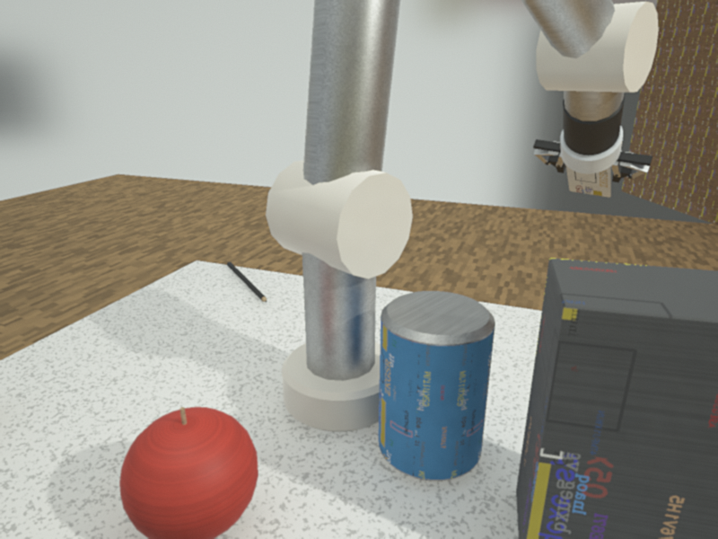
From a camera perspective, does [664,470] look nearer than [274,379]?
Yes

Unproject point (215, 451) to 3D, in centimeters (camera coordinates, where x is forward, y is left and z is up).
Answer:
(27.6, 7.8, -9.8)

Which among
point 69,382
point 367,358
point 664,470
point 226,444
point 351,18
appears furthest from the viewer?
point 69,382

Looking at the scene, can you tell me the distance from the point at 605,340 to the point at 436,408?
0.126 metres

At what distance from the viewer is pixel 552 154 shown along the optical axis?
2.097 ft

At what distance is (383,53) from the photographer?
326 millimetres

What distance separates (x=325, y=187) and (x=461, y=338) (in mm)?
131

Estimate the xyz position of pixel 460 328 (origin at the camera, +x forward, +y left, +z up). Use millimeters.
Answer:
(310, -62, -36)

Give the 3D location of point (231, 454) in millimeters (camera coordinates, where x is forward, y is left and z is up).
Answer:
(281, 70, -102)

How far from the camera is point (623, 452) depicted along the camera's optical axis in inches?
9.25

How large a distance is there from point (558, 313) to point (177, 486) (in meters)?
0.208

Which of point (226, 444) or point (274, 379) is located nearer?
point (226, 444)

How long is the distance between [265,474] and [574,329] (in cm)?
23.2

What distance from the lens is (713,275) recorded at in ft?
0.823

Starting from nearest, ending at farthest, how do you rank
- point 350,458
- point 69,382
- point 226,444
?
point 226,444 → point 350,458 → point 69,382

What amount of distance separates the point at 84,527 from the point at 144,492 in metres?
0.079

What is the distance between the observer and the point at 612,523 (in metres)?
0.250

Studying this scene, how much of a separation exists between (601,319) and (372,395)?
0.203 meters

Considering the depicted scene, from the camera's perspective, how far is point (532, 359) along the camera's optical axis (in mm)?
487

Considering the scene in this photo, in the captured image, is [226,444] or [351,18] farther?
[351,18]

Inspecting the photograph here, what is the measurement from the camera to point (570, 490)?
24.9cm

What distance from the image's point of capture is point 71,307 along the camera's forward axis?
2548 millimetres

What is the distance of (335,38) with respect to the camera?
31.7cm
